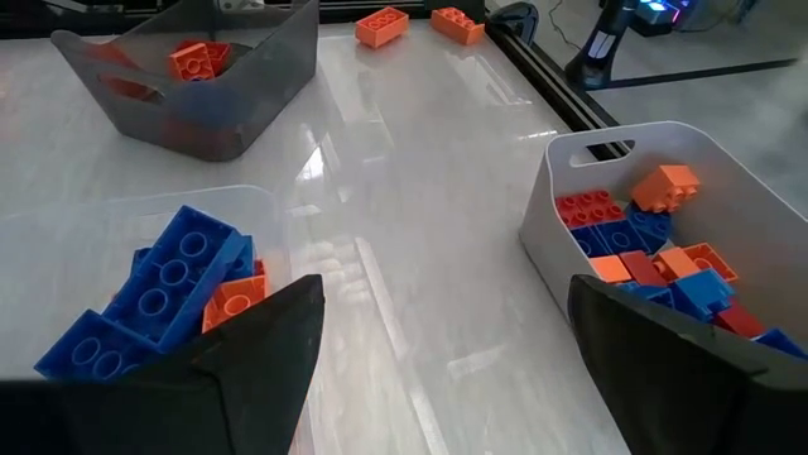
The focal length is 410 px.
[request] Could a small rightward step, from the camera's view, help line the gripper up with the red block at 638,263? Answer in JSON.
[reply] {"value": "yes"}
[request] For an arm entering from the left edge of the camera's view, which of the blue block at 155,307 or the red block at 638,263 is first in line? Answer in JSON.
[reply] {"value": "the blue block"}
